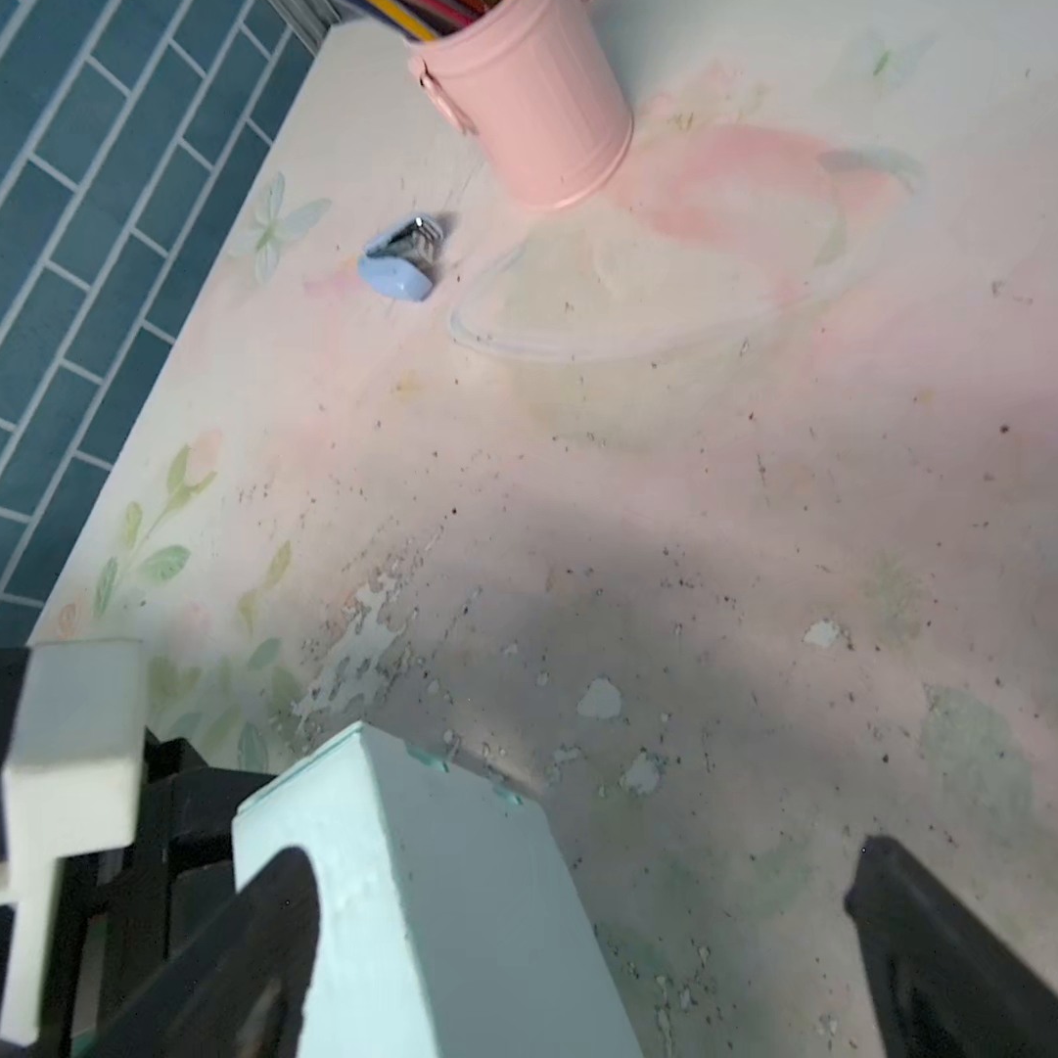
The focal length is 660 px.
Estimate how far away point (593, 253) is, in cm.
39.9
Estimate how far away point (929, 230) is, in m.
0.31
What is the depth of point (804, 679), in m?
0.27
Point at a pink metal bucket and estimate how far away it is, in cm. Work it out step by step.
Location: (517, 76)
Edges: (490, 10), (617, 165)
Size in pixels = sqrt((617 - 490)^2 + (165 - 10)^2) = 200 px
True size ≈ 11.3 cm
Depth = focal length * true size / size in pixels = 660 * 11.3 / 200 = 37.3 cm
